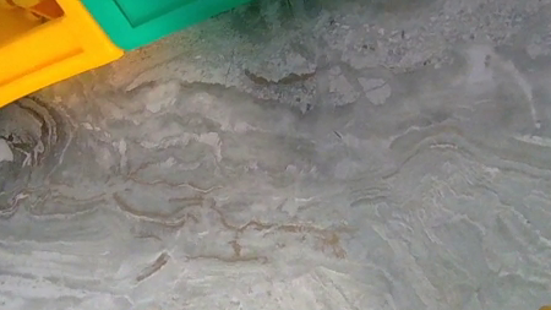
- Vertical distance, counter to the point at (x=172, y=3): 38 millimeters
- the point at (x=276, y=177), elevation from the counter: 0 millimeters
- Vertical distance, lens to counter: 202 millimeters
